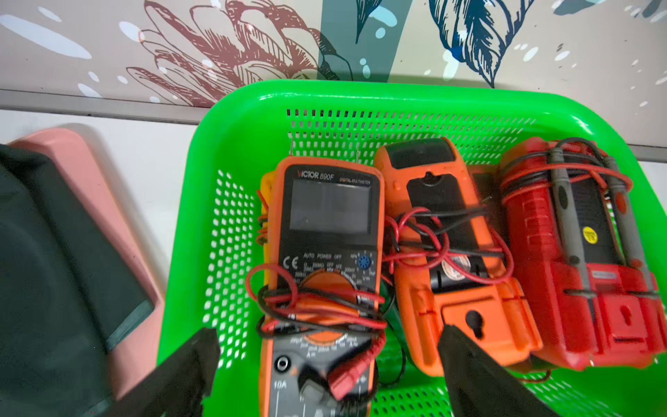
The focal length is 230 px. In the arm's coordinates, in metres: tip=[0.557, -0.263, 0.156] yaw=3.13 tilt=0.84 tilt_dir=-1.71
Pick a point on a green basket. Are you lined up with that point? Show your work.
Green basket: at (231, 119)
Spot straight below the gripper: (317, 323)
Offset right in the picture ≈ -0.068 m
Offset up in the picture ≈ 0.133 m
Picture right, in the arm's axes = (cos(yaw), sin(yaw)) = (cos(3.13), sin(3.13)) = (-1.000, 0.012)
Picture up, in the arm's axes = (-sin(yaw), cos(yaw)) = (-0.012, -1.000)
Move = offset right · picture right + offset up · picture up = -0.068 · (-1.000, 0.012) + 0.133 · (-0.012, -1.000) = (0.066, -0.134) m
Goal = tip + move = (0.557, -0.263) + (0.066, -0.134) = (0.623, -0.397) m
Length of the move = √(0.066² + (-0.134)²) = 0.149 m
Lined up (within 0.02 m)? 0.149 ≥ 0.02, so no
